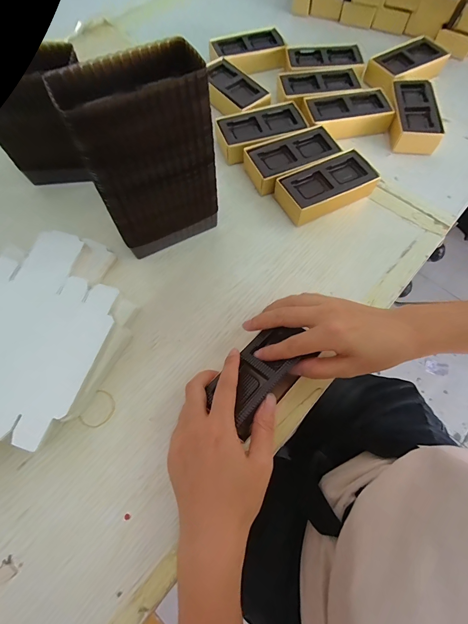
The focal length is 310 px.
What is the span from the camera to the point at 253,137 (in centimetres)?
41.4

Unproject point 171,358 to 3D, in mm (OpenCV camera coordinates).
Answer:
(-65, 48, 322)

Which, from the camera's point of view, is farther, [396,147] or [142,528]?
[396,147]

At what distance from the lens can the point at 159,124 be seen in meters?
0.246

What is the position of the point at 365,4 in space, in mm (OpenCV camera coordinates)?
(225, -525, 525)

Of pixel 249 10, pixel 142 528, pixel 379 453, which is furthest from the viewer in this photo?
pixel 249 10

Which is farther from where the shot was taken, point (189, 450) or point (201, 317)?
point (201, 317)

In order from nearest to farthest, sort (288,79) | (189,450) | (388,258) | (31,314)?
(189,450)
(31,314)
(388,258)
(288,79)

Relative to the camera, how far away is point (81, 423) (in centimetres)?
29.9

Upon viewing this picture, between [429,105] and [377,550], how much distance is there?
521 millimetres

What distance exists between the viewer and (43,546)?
0.844ft

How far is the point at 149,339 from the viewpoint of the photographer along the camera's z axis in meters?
0.329

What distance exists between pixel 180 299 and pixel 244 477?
0.195 meters

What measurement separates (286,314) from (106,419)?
201mm

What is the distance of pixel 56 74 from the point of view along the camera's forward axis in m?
0.231

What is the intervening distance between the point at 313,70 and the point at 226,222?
0.284m

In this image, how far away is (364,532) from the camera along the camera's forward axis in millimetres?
284

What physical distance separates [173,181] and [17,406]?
0.811 ft

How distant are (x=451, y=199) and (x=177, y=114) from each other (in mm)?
357

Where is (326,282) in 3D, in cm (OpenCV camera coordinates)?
(10.5, -3.3, 35.1)

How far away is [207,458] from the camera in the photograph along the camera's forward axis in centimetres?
22.6

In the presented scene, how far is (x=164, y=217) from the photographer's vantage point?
0.326 m

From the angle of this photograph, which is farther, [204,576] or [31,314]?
[31,314]
